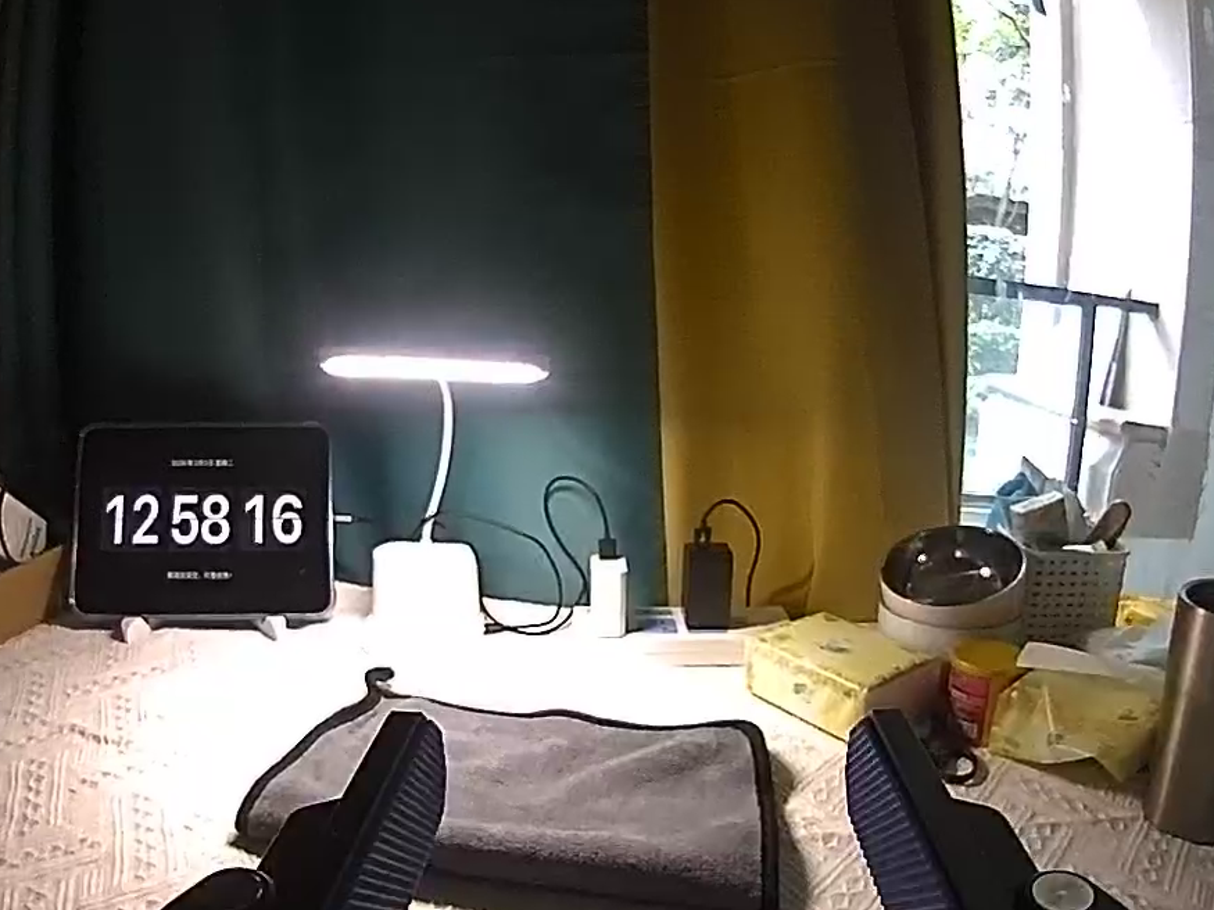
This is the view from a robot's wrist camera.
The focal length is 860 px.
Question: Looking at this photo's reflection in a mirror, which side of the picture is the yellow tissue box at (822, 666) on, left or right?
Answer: Left

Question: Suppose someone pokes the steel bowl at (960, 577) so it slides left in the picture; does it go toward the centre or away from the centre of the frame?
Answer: Toward the centre

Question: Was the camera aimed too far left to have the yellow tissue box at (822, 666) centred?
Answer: Yes

